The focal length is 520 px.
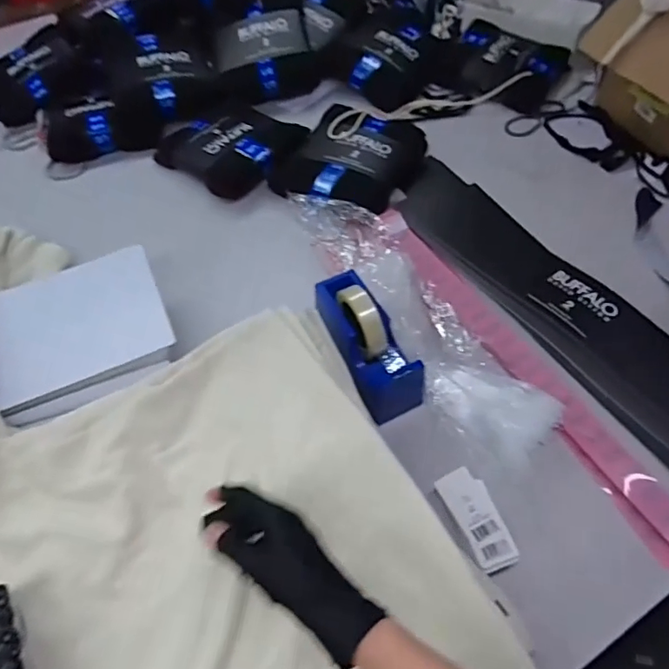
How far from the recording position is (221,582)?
0.501 meters

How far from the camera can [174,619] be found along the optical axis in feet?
1.608

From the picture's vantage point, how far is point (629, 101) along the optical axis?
1.078m

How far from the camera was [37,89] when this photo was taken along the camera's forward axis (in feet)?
4.046

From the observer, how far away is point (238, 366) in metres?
0.625

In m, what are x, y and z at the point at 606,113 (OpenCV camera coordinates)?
(0.606, -0.492, 1.149)

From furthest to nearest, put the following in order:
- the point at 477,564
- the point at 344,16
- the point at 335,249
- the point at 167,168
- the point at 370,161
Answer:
the point at 344,16
the point at 167,168
the point at 370,161
the point at 335,249
the point at 477,564

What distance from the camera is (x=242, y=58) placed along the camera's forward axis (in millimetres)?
1217

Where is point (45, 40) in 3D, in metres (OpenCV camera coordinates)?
(-0.741, -0.755, 1.326)

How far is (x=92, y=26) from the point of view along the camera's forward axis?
4.341 feet

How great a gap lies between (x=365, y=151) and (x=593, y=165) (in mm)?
465

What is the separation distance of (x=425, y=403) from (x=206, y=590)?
0.375 m

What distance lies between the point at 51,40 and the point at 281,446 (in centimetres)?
133.8

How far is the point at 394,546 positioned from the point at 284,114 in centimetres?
107.1

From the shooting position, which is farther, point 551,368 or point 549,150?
point 549,150

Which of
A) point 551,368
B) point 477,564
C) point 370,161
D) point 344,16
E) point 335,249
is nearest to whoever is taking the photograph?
point 477,564

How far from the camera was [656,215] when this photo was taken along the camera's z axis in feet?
3.166

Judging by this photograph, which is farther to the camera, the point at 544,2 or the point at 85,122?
the point at 544,2

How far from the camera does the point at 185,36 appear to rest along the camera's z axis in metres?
1.280

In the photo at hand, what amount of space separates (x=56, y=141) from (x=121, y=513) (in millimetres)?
949

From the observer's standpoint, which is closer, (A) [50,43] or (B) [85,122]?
(B) [85,122]

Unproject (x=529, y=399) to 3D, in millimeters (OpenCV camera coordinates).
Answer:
(259, 86, 685)

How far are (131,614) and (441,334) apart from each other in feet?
1.717
